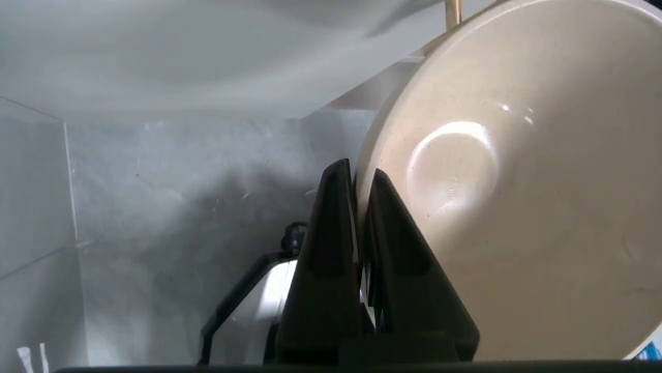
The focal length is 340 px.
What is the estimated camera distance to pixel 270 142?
74.1cm

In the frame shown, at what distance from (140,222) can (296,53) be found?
1.755ft

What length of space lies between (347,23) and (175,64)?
153mm

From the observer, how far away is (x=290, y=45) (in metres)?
0.271

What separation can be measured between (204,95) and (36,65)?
173mm

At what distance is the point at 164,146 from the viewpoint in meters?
0.660

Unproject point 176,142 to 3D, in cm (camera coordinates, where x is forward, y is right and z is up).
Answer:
(66.8, -30.4, 9.6)

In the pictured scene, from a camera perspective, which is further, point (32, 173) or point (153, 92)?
point (32, 173)

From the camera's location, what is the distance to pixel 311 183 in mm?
786

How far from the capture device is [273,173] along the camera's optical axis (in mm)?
749

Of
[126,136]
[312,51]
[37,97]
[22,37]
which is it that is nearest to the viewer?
[22,37]

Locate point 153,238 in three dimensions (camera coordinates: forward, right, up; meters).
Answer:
(0.671, -0.351, -0.096)

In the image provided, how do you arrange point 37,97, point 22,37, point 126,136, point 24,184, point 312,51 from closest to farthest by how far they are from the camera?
point 22,37 → point 312,51 → point 37,97 → point 24,184 → point 126,136

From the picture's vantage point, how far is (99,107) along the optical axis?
432mm

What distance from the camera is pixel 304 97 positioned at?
48.0 cm

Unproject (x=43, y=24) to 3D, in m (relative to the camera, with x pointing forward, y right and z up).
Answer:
(0.194, -0.166, 0.097)

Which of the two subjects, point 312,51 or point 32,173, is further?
point 32,173

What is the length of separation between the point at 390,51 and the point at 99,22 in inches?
8.94

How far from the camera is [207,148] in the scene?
27.19 inches

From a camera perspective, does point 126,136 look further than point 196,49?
Yes

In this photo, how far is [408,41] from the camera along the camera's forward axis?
293mm

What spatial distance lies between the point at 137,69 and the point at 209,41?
9.0 centimetres

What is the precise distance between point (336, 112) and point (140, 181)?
1.457 feet
